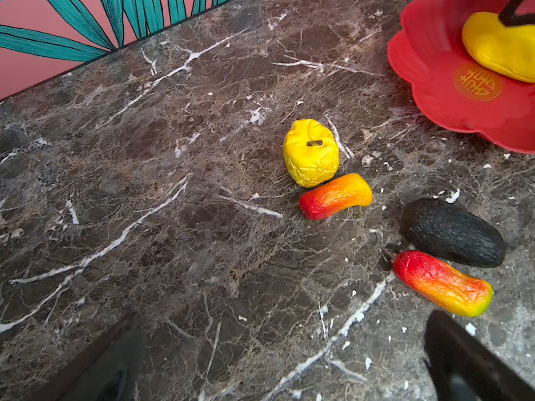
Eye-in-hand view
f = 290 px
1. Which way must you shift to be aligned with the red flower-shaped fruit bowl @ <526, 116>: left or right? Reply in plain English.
My answer: right.
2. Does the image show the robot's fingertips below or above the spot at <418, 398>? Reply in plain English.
The robot's fingertips appear above the spot at <418, 398> in the image.
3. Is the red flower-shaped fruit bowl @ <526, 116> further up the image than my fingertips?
Yes.
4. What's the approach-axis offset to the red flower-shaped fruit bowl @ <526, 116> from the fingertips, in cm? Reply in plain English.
Something like 28.1 cm.
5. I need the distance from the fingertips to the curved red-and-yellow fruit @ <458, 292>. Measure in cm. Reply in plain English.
Close to 23.7 cm.
